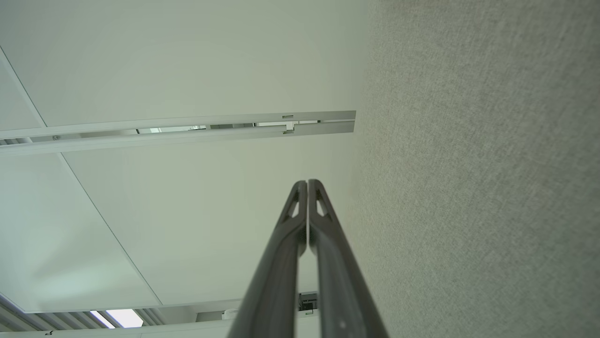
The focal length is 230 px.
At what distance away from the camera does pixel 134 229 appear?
37.64 inches

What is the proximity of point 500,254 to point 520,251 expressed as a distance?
0.043ft

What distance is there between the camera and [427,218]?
0.667ft

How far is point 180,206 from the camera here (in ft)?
2.978

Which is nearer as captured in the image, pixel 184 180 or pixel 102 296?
pixel 184 180

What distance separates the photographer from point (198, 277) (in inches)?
46.01

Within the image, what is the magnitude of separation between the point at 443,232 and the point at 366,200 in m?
0.164

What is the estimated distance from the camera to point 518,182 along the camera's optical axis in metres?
0.123

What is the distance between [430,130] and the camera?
0.193 m

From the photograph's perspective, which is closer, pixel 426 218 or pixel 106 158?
pixel 426 218

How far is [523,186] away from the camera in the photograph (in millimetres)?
121

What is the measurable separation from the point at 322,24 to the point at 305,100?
209mm

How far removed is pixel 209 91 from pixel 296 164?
1.208ft

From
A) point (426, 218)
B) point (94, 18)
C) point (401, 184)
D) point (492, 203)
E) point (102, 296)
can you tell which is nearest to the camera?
point (492, 203)

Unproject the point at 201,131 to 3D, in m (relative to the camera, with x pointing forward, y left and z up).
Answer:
(0.748, 0.324, 0.120)

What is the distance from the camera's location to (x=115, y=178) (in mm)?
816

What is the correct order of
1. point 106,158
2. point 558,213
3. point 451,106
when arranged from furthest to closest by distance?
1. point 106,158
2. point 451,106
3. point 558,213

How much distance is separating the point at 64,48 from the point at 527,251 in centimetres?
97.3

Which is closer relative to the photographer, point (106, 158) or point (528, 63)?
point (528, 63)

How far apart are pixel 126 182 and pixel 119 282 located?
2.169 feet

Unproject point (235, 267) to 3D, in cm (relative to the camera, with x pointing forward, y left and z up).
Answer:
(114.3, 32.6, -49.1)

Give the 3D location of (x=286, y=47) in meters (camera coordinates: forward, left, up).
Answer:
(0.637, 0.040, 0.334)

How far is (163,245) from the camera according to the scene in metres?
1.018
